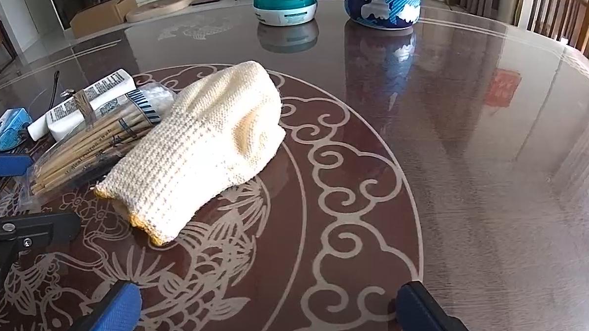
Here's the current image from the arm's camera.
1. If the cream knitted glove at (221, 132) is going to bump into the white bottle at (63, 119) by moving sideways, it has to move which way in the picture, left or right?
left
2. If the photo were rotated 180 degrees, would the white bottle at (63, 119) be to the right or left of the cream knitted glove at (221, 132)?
right
